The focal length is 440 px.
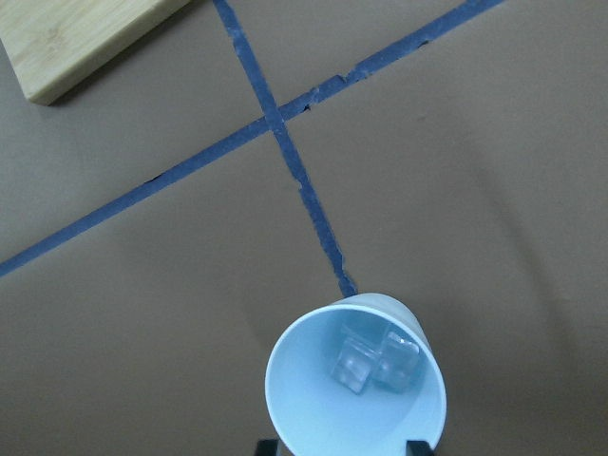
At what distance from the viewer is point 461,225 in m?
0.25

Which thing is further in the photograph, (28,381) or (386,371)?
(28,381)

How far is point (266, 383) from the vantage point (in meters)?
0.20

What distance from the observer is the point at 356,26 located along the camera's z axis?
0.26 m

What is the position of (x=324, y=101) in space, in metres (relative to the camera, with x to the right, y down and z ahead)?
(0.012, -0.076, 0.266)

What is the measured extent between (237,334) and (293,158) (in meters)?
0.12

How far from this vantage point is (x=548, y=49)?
0.758 ft

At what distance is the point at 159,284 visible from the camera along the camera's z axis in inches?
12.02

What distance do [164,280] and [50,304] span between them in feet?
0.34

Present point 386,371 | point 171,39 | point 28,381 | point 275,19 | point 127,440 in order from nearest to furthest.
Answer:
point 386,371 < point 275,19 < point 171,39 < point 127,440 < point 28,381

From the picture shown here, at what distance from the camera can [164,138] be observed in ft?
0.98

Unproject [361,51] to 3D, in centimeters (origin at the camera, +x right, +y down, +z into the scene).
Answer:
(3.3, -10.3, 25.9)

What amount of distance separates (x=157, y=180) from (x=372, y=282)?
161mm

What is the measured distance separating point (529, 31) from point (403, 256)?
138 millimetres

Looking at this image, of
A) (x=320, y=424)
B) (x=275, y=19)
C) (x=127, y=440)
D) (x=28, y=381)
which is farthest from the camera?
(x=28, y=381)

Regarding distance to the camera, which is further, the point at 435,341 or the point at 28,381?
the point at 28,381

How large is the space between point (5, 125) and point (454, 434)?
0.38m

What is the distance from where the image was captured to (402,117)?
25.4 centimetres

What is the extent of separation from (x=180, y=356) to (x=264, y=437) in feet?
0.26

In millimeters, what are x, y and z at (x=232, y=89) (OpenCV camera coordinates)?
(-47, -88, 283)

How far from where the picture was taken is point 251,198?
0.28m

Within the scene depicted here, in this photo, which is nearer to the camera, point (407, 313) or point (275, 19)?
point (407, 313)

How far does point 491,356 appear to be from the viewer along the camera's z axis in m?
0.25
